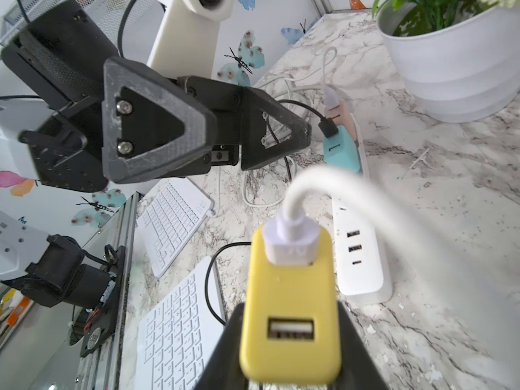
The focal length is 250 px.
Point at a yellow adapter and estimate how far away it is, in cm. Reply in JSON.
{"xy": [276, 346], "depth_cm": 6.0}
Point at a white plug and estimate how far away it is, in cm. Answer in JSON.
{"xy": [281, 239], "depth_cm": 6.8}
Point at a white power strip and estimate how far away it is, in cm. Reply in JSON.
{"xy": [362, 264], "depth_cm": 22.1}
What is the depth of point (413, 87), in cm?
26.3
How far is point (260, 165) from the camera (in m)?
0.199
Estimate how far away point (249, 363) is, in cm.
6.0
